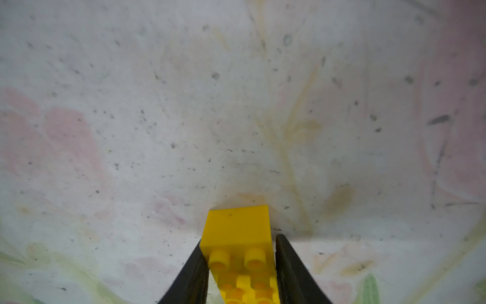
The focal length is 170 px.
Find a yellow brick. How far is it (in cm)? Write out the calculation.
Position in the image: (238, 226)
Edge pixels: (207, 261), (273, 253)
Span in pixels = sqrt((273 - 207)^2 + (261 - 253)^2) = 66 px
Physical span ≈ 3.0 cm
Depth = focal length * physical span / span in pixels = 170 * 3.0 / 66 = 7.7 cm
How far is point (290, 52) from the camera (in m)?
0.057
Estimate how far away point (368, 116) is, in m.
0.065
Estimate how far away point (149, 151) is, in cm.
7.7
